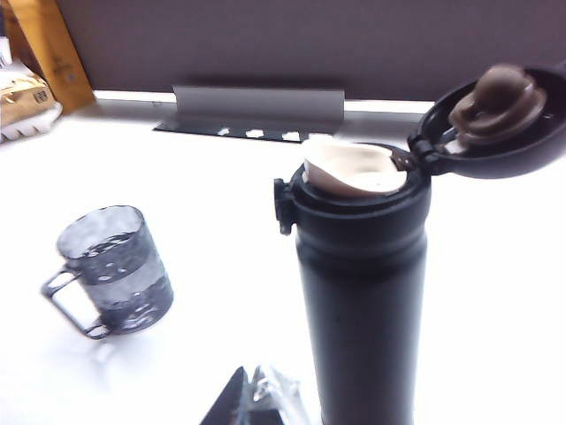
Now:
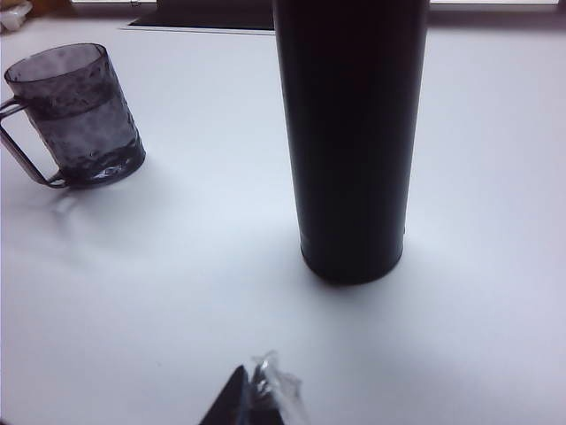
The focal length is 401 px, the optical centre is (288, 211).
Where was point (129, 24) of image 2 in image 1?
[154, 128]
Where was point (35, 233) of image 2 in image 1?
[77, 385]
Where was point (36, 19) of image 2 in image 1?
[65, 117]
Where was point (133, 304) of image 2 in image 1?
out of view
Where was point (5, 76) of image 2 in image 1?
[58, 246]
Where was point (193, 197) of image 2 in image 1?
[218, 348]
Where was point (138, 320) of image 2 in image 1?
out of view
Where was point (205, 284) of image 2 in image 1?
out of view
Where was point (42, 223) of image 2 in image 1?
[83, 374]
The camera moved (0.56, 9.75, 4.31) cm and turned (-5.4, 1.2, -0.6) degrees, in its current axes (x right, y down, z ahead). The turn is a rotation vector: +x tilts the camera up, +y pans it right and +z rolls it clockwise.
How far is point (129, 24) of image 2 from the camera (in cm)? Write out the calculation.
Match in image 1: (154, 128)
Lens distortion: small
Corrected for the turn = (154, 128) rotated by (5.4, -1.2, 0.6) degrees = (142, 85)
Parallax in y = 85 - 24 = 61 px
Pixels from centre = 85 - 211 = -126 px
Depth = (focal length * move down - pixels from centre * move ahead) / parallax = (401 * 9.75 - (-126) * 4.31) / 61 = (3909.75 - (-543.06)) / 61 = 4452.81 / 61 = 73.0 cm
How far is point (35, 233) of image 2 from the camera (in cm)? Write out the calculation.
Match in image 1: (77, 385)
Lens distortion: small
Corrected for the turn = (77, 385) rotated by (5.4, -1.2, 0.6) degrees = (72, 341)
Parallax in y = 341 - 233 = 108 px
Pixels from centre = 341 - 211 = 130 px
Depth = (focal length * move down - pixels from centre * move ahead) / parallax = (401 * 9.75 - 130 * 4.31) / 108 = (3909.75 - 560.3) / 108 = 3349.45 / 108 = 31.0 cm
